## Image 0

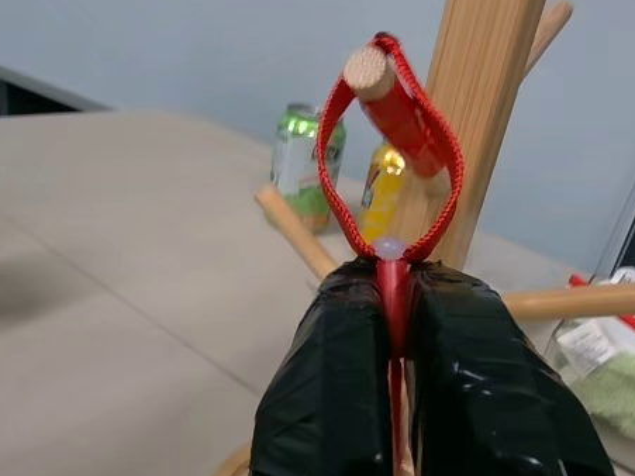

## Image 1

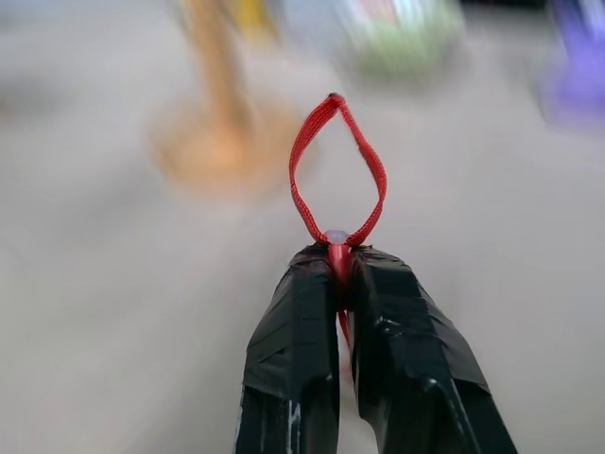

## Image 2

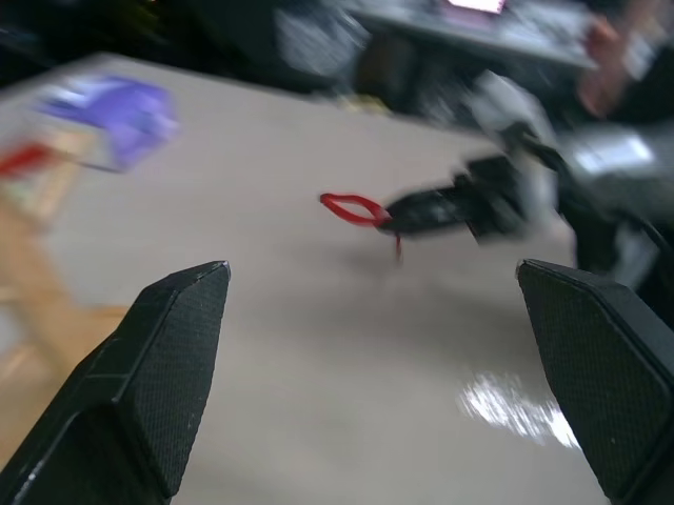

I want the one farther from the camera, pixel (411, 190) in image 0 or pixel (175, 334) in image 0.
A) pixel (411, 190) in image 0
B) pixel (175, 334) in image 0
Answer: B
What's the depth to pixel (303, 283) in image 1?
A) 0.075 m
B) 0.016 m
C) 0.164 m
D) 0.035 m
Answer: A
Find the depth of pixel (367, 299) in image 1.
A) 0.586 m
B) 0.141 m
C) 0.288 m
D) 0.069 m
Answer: D
